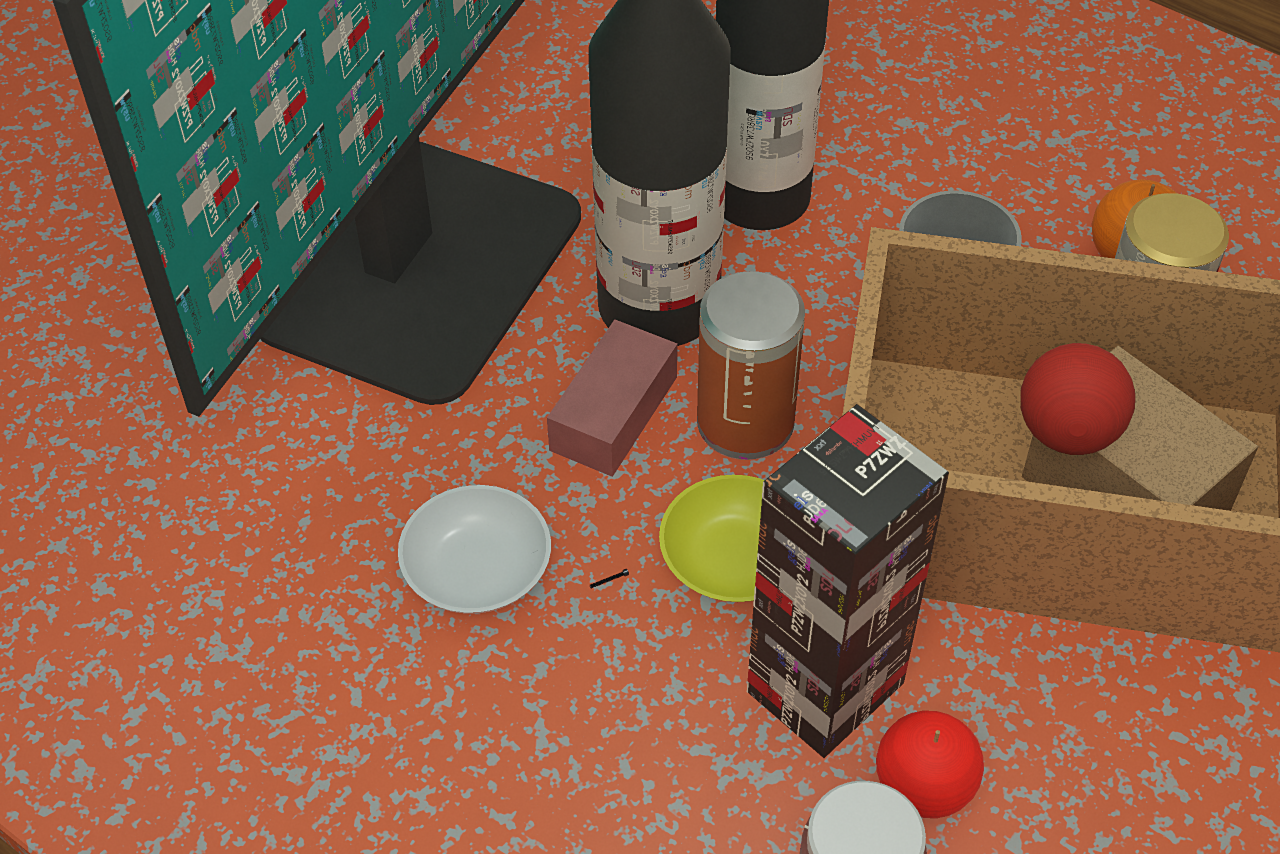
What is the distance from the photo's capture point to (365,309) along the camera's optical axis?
1298mm

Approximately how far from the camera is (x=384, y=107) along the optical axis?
3.878 feet

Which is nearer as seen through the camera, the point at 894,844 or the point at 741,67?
the point at 894,844

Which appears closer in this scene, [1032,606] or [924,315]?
[1032,606]

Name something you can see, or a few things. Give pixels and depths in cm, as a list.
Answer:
- bowl [474, 549]: 118.0 cm

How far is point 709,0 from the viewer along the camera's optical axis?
1517mm

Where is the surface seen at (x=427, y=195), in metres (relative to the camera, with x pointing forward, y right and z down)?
(1.367, -0.159, -0.173)

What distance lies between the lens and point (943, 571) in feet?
3.716

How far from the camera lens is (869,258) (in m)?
1.176

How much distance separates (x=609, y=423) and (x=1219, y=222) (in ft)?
1.371

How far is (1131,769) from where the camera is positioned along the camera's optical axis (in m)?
1.086

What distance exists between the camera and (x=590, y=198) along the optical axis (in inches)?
54.25

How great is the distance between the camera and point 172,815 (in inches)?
42.21

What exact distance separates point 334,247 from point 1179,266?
592mm

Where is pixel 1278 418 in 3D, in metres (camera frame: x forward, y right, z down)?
(1.233, 0.430, -0.006)

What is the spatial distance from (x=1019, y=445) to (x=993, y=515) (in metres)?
0.163

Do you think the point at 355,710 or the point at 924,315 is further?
the point at 924,315

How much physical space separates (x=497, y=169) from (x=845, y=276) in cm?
27.6
